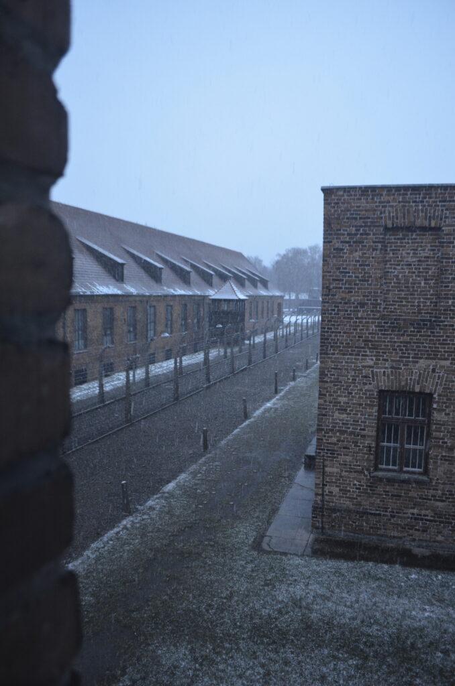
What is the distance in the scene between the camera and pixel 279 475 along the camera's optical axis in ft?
48.6

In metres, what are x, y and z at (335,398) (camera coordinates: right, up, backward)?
(2.28, -1.17, -10.67)

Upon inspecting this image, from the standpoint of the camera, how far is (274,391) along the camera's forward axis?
87.5 ft

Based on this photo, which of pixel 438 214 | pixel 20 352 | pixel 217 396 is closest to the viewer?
pixel 20 352

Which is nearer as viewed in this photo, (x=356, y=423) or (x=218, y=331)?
(x=356, y=423)

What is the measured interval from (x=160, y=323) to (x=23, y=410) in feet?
110

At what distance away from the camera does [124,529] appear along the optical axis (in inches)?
441

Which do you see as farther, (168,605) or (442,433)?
(442,433)

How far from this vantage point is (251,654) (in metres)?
7.40

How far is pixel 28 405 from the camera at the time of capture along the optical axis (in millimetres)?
917

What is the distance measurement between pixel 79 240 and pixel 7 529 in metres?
31.3

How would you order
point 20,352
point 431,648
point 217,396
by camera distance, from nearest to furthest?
point 20,352, point 431,648, point 217,396

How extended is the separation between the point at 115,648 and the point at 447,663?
484cm

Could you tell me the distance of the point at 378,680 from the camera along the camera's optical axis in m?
6.91

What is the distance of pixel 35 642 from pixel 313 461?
14866 millimetres

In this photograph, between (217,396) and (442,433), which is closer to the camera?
(442,433)

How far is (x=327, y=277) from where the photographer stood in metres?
10.5

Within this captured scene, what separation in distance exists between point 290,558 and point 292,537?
0.89 meters

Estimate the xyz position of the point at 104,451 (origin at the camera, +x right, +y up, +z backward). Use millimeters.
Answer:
(-4044, -3581, -16562)

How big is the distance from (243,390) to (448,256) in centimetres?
1817

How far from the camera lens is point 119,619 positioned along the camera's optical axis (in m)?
8.20

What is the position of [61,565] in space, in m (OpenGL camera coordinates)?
(-0.33, -0.45, -1.01)

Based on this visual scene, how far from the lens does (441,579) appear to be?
30.8ft
